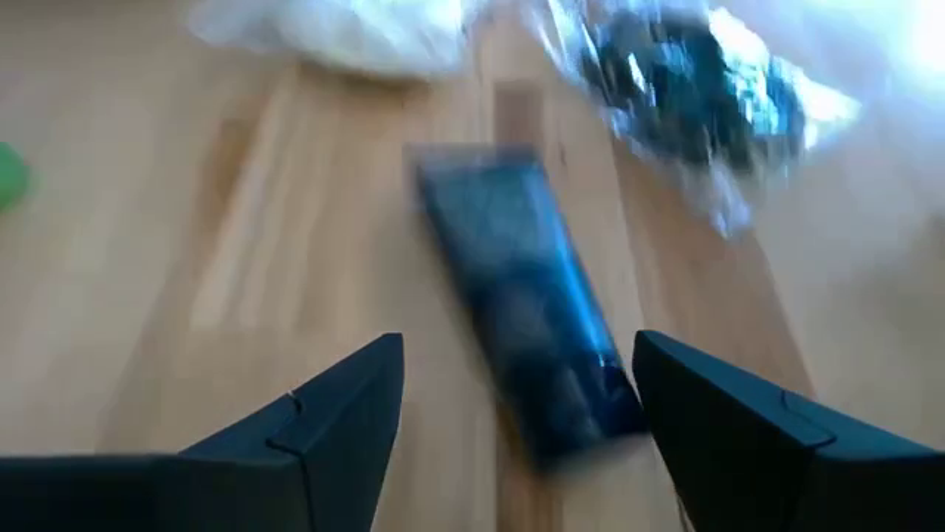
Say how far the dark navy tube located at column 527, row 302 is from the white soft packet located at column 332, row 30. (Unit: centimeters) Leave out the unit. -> 13.2
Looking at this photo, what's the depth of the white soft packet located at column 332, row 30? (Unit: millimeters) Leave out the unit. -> 178
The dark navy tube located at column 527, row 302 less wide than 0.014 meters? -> Nope.
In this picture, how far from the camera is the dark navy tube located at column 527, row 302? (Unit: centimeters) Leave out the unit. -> 11.9
